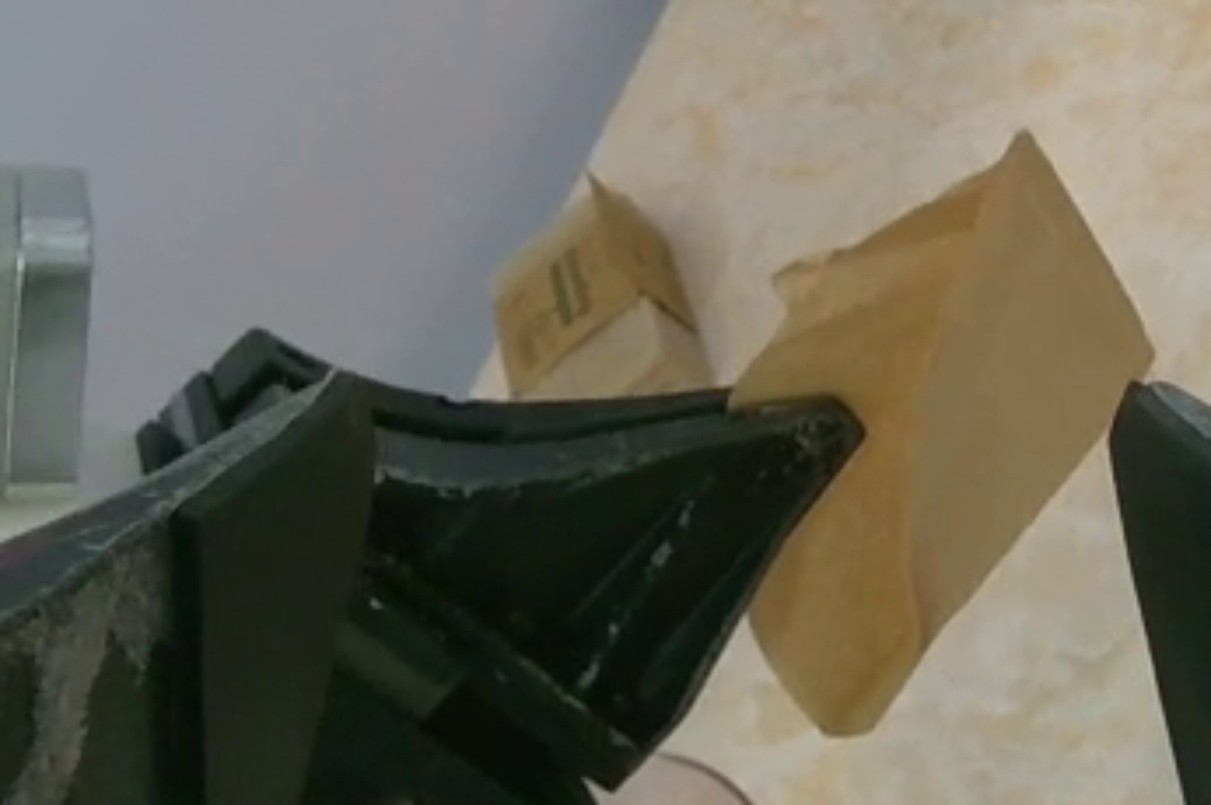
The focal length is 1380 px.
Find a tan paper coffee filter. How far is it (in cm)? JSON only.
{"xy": [974, 330], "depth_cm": 26.1}
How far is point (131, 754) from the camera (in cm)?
9.2
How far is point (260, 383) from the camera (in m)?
0.24
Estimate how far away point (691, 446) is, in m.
0.26
